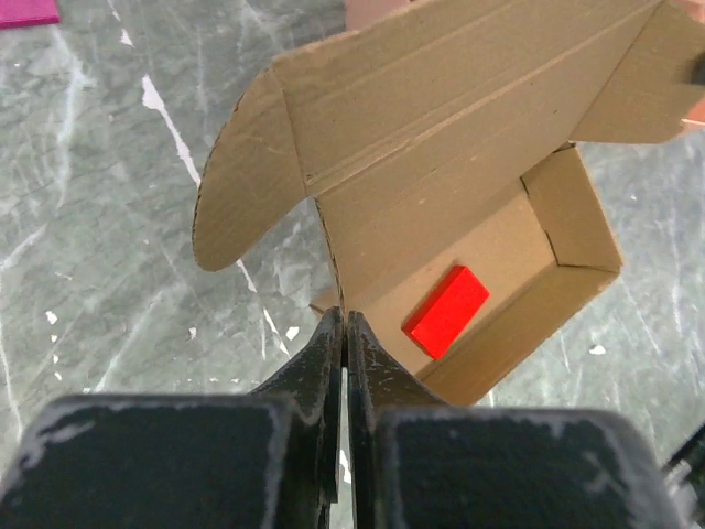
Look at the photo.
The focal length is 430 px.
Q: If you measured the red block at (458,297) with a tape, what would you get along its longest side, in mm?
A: 60 millimeters end to end.
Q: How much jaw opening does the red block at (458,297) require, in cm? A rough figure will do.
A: 3 centimeters wide.
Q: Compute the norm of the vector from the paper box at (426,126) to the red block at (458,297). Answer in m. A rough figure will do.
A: They're about 0.16 meters apart.
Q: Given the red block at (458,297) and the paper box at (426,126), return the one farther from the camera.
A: That's the red block.
